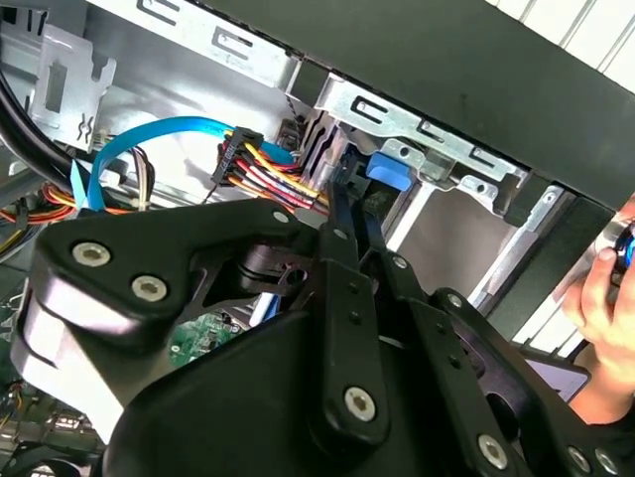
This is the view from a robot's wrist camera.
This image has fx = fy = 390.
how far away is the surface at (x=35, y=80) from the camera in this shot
25.5 centimetres or so.
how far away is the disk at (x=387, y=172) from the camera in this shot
14.6 centimetres or so.
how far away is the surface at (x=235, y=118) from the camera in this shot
28.8 centimetres or so.
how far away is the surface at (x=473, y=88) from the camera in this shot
12.4 centimetres or so.
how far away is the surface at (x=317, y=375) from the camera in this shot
6.9 centimetres or so.
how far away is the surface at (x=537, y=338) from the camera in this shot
41.5 centimetres or so.
